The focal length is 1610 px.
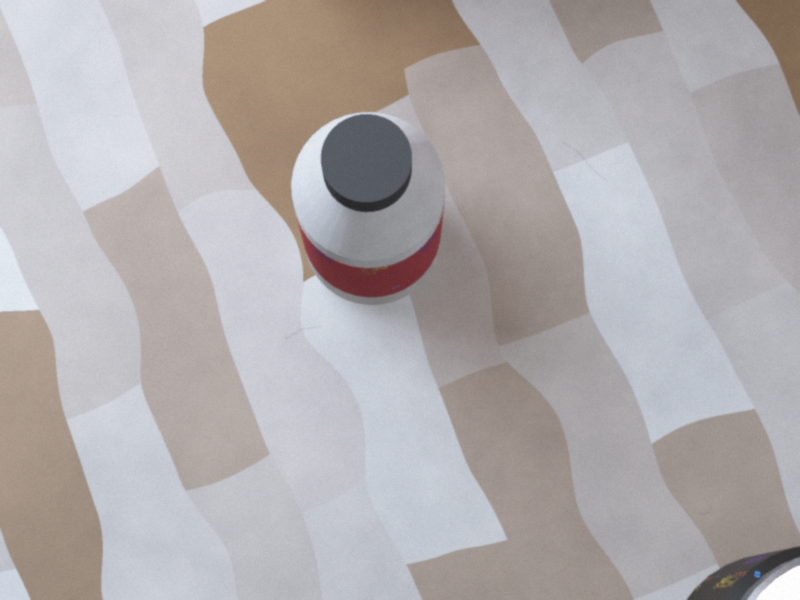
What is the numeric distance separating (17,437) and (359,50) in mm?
204

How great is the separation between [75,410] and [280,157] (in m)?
0.13

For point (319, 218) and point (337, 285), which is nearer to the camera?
point (319, 218)

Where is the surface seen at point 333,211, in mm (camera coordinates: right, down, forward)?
(-22, -30, 542)

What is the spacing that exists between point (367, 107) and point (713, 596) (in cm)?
23.5

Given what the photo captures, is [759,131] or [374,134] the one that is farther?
[759,131]

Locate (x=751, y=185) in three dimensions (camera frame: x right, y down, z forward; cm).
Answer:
(13.9, -4.5, 63.9)

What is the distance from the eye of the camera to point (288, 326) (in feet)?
2.06

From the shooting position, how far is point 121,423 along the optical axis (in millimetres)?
620

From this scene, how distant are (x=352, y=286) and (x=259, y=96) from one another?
0.10m

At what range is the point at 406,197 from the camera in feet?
1.77

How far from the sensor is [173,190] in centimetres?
63.9

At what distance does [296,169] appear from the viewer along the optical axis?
1.832ft

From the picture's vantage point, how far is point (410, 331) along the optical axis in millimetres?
627

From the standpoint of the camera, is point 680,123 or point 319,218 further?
point 680,123

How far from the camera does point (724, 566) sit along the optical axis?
0.60m

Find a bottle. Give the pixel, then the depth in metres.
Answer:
(369, 206), 0.528 metres

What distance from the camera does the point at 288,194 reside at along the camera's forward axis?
638 mm
